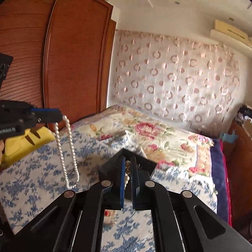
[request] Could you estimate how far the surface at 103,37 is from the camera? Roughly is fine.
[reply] approximately 108 centimeters
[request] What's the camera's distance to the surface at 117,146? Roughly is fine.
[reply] approximately 85 centimeters
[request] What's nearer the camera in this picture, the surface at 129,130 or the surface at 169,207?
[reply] the surface at 169,207
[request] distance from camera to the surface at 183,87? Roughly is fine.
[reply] approximately 176 centimeters
